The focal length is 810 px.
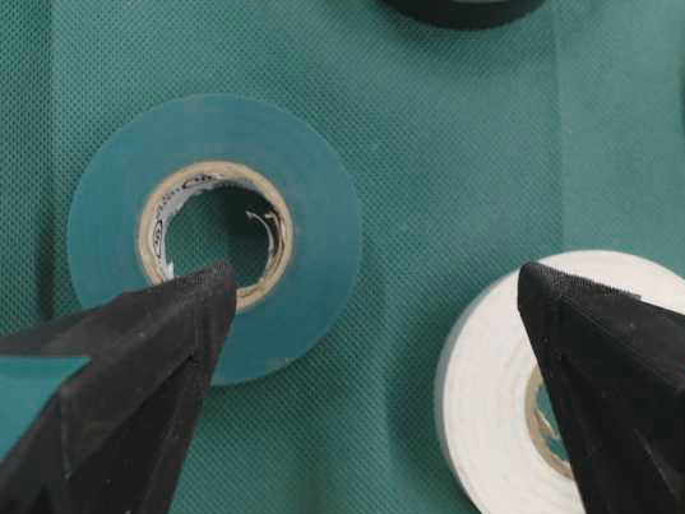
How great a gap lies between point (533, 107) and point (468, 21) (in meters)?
0.030

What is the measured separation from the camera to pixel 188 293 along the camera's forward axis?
0.139m

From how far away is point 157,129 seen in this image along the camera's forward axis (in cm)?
20.7

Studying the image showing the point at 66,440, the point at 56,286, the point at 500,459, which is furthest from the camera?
the point at 56,286

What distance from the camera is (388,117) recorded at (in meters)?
0.220

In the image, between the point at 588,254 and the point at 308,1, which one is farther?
the point at 308,1

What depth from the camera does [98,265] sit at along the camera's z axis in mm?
203

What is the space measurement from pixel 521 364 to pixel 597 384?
2.83 inches

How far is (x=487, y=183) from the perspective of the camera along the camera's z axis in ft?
0.719

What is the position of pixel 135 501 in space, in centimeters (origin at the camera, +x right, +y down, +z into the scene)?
(-3.2, 3.8, 12.6)

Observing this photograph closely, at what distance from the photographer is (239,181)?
0.661 feet

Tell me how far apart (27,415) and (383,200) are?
0.450 feet

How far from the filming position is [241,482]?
0.207 meters

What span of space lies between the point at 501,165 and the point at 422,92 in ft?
0.096

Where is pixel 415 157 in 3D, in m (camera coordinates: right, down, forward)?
(0.020, -0.027, 0.219)

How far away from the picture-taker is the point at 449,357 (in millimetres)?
197
